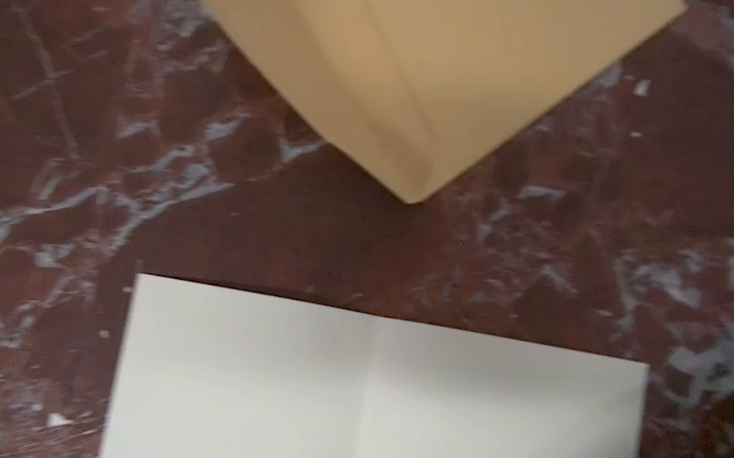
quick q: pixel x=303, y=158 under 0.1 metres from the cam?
Nope
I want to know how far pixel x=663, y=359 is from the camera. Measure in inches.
6.9 inches.
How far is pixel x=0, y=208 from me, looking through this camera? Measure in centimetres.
About 19.7 centimetres.
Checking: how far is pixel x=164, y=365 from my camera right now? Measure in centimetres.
Somewhere near 18.2 centimetres.
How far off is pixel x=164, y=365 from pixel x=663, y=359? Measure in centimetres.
17.8 centimetres
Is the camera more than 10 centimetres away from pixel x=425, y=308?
Yep
